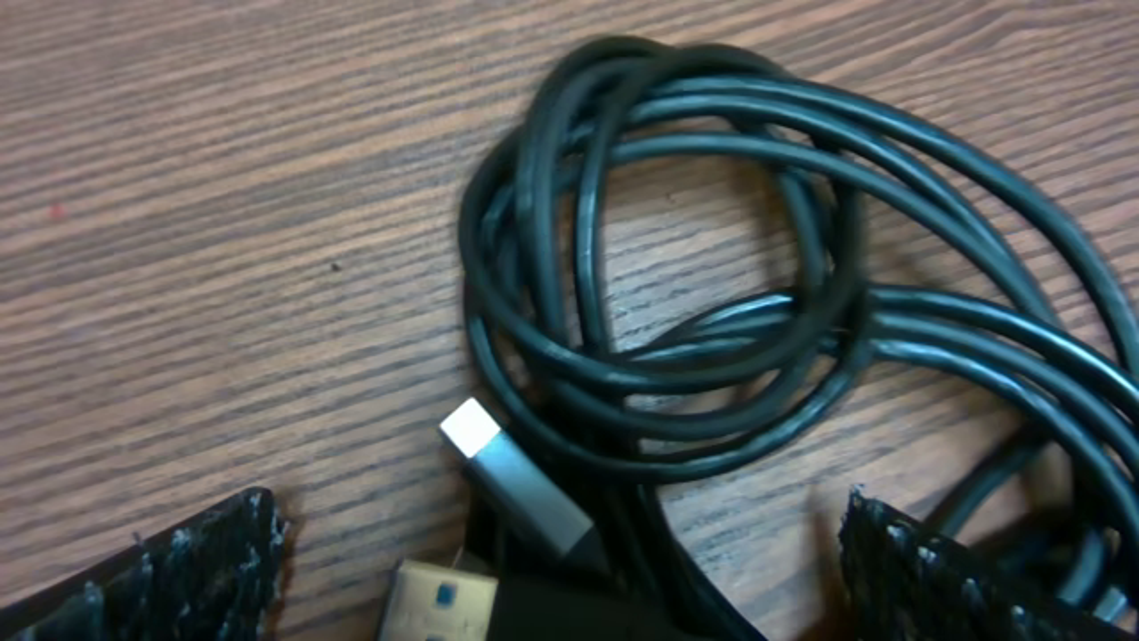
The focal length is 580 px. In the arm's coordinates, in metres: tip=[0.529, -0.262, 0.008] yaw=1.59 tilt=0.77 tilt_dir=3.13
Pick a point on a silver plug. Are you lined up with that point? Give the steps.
Silver plug: at (513, 470)
Where the gripper would land if lowered vertically: (565, 525)
Error right in the picture ≈ -0.008 m
Error up in the picture ≈ 0.008 m
Picture right, in the arm's axes = (cos(yaw), sin(yaw)) = (cos(1.59), sin(1.59)) = (-0.019, 1.000)
Picture up, in the arm's axes = (-sin(yaw), cos(yaw)) = (-1.000, -0.019)
Move = error right * picture right + error up * picture up = -0.008 * (-0.019, 1.000) + 0.008 * (-1.000, -0.019) = (-0.008, -0.008) m
Goal = tip + move = (0.529, -0.262) + (-0.008, -0.008) = (0.521, -0.270) m
Length of the move = sqrt((-0.008)^2 + (-0.008)^2) = 0.011 m
Lined up (within 0.02 m)? 0.011 < 0.02, so yes
